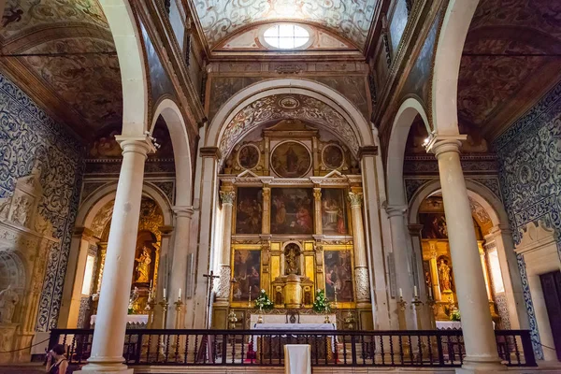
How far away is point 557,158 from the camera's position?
8648mm

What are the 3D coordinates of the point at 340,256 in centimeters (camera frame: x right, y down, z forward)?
(197, 228, 1322)

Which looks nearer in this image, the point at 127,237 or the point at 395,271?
the point at 127,237

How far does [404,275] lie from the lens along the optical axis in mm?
10180

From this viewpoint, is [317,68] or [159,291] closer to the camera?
[159,291]

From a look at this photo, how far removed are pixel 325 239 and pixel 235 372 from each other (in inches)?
287

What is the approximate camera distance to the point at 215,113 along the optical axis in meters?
12.0

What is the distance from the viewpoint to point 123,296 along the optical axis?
6.08 meters

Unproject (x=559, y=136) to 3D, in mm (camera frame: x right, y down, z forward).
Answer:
(5918, -1081, 8570)

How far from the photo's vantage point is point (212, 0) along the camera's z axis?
11195mm

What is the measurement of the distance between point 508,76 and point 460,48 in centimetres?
384

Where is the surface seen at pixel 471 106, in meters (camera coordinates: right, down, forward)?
(5.29, -2.24, 11.18)

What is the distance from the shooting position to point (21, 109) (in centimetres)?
912

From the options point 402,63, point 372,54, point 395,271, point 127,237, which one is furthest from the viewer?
point 372,54

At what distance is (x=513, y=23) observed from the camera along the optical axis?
827cm

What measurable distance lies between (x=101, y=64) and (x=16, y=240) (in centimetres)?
445

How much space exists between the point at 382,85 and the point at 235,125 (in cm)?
462

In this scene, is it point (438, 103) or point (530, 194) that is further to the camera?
point (530, 194)

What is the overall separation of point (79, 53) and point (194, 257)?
17.6 feet

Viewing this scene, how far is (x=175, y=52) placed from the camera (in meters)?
8.66

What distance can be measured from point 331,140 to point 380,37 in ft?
14.4

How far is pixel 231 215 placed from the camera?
13383 mm

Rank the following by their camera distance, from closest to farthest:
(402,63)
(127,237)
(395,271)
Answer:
(127,237), (402,63), (395,271)
